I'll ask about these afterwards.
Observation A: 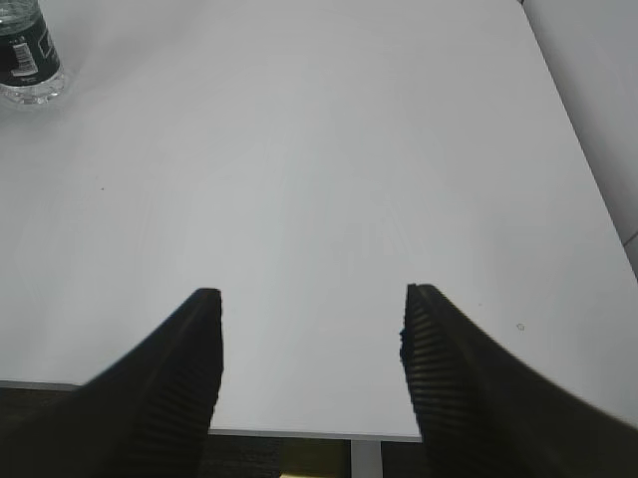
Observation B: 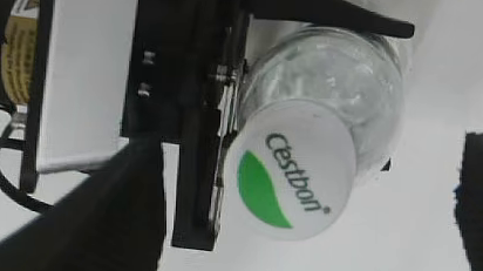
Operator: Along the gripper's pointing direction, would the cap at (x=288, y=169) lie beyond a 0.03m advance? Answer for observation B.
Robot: nope
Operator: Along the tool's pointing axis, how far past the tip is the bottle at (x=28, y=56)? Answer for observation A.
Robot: approx. 0.322m
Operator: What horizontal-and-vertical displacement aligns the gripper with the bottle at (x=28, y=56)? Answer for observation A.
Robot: 0.225m left; 0.030m up
